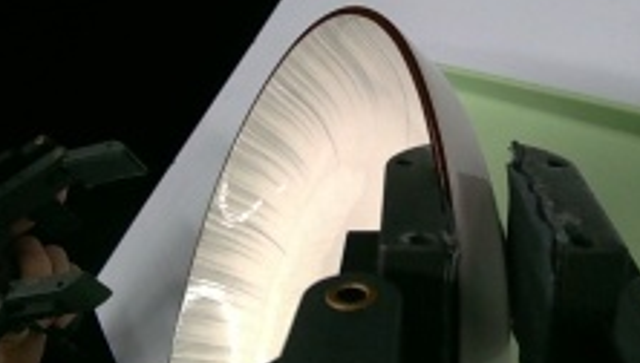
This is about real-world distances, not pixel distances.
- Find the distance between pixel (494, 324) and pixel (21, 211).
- Roughly 34.8 centimeters.
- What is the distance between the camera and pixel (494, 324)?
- Looks like 8.0 centimeters.
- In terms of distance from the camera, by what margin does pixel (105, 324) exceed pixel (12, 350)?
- Looks like 11.3 centimeters.
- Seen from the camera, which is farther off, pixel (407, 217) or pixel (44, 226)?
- pixel (44, 226)
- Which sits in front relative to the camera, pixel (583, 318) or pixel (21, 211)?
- I'd say pixel (583, 318).
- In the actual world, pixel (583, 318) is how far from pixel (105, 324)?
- ~49.6 centimeters
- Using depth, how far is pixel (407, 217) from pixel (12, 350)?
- About 38.8 centimeters, straight-line.
